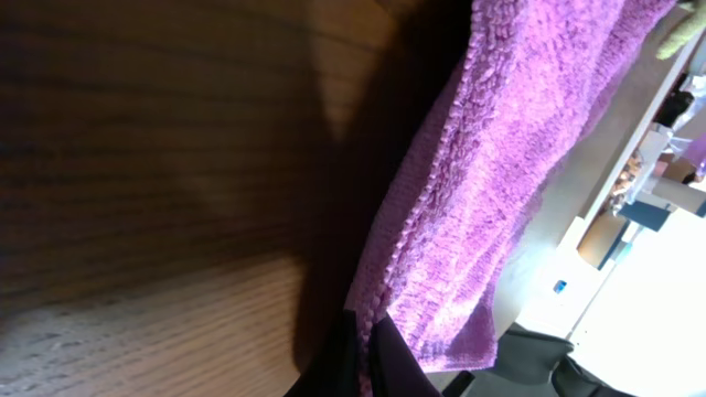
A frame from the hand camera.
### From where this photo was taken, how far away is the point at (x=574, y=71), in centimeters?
15.7 cm

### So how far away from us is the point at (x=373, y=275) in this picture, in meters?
0.101 m

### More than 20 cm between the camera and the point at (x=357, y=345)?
no

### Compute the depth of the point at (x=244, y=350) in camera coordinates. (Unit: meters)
0.109 m

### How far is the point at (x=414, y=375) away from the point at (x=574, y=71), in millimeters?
156 mm

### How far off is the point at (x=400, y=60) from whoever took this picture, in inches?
3.9 in

